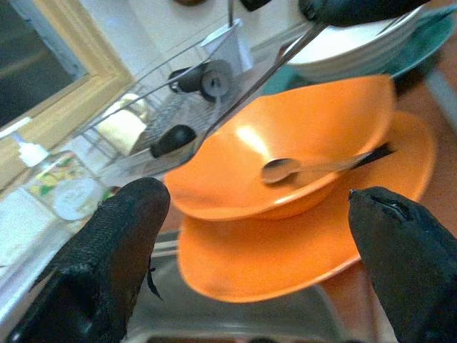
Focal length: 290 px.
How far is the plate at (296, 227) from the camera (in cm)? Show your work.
Physical span ≈ 18.5 cm
Edge pixels: (186, 282), (434, 159)
Apparent span = sqrt((434 - 186)^2 + (282 - 159)^2) = 277 px
Distance = focal length * physical span / apparent span = 290 * 18.5 / 277 = 19.4 cm
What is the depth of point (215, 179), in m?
0.280
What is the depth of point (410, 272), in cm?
6.9
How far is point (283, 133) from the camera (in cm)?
29.8
